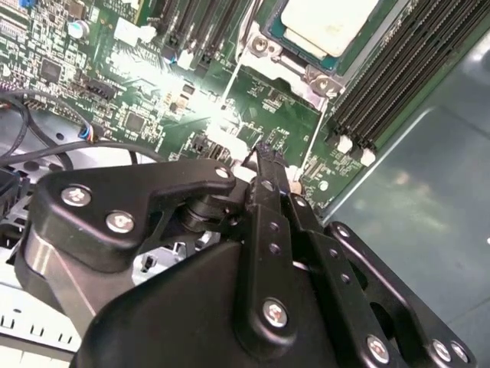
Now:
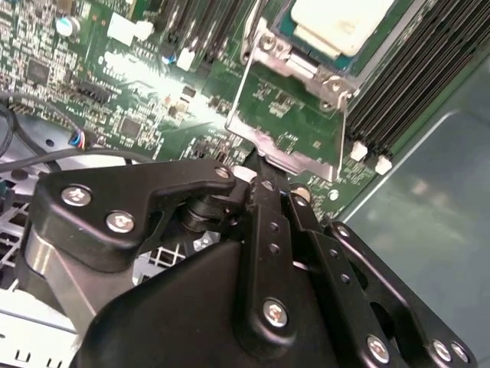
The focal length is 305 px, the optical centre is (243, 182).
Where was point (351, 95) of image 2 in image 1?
[337, 92]
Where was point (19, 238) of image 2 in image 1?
hidden
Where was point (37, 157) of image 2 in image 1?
[48, 149]
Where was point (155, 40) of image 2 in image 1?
[157, 42]
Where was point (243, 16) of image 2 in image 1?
[237, 20]
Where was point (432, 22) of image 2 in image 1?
[411, 26]
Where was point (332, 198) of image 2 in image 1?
[322, 188]
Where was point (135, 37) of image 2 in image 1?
[139, 39]
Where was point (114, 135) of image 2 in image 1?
[119, 129]
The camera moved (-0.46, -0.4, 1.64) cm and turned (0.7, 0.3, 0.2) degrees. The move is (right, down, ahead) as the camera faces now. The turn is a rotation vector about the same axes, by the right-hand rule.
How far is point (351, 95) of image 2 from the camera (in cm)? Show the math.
Match in image 1: (337, 92)
Lens distortion: small
Without the rotation = (337, 92) rotated by (-0.7, -0.3, -0.2) degrees = (335, 96)
Parallax in x = 335 - 351 = -16 px
Pixels from centre = 335 - 243 = 92 px
Depth = (focal length * move right - pixels from centre * move ahead) / parallax = (305 * (-0.46) - 92 * 1.64) / (-16) = (-140.3 - 150.88) / (-16) = -291.18 / (-16) = 18.2 cm
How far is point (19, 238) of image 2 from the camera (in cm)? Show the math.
Match in image 1: hidden, so can't triangulate
Depth: about 19.1 cm
